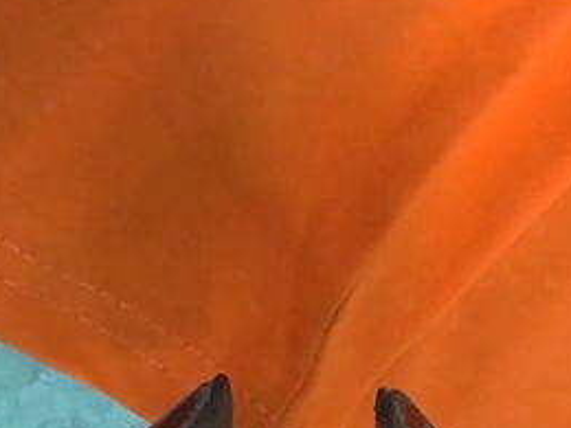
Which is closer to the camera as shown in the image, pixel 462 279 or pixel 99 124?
pixel 99 124

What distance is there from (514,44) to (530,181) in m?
0.03

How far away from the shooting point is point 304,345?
175mm

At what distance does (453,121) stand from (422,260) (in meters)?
0.03

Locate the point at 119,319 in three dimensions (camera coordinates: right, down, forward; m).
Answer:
(-0.032, 0.020, 0.166)

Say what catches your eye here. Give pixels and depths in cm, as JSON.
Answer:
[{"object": "orange t-shirt", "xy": [514, 104], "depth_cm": 16.8}]

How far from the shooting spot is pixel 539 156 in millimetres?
174

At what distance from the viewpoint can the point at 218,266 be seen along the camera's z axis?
0.551 ft

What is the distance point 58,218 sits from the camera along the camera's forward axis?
15.8cm

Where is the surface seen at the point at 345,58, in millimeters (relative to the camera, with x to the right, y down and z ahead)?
(11, -28, 161)

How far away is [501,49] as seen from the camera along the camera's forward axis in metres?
0.17

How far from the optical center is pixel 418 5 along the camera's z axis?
160 millimetres

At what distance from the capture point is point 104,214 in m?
0.16

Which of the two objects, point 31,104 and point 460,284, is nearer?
point 31,104

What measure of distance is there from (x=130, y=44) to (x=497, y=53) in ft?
0.22

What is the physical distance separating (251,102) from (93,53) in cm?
2.9

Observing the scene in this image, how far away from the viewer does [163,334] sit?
0.554 feet
